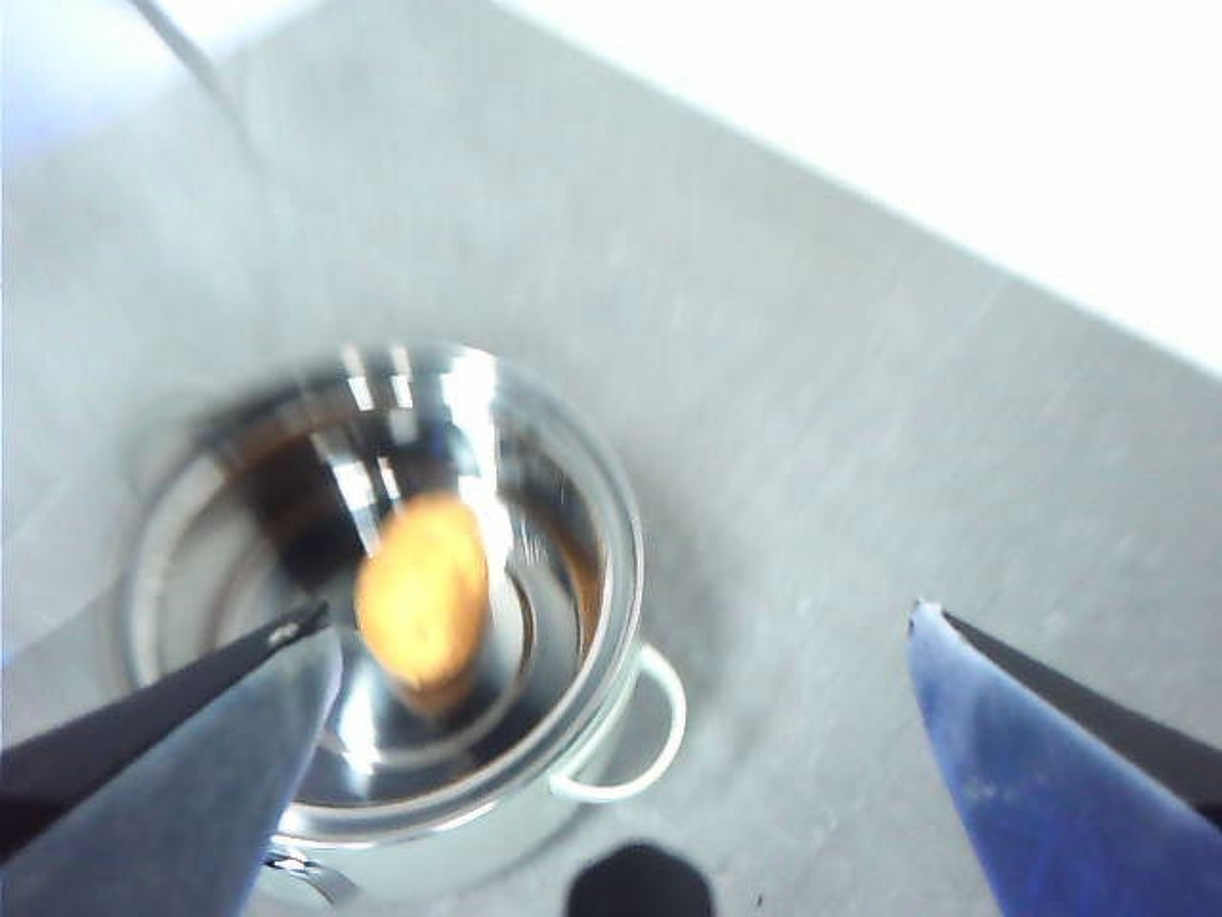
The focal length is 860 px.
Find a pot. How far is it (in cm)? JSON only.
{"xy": [617, 572], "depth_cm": 39.3}
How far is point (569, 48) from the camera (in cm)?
82.8
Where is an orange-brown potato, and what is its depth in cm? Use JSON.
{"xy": [421, 589], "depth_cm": 41.6}
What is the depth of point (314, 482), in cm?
46.6
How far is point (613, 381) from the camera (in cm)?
62.6
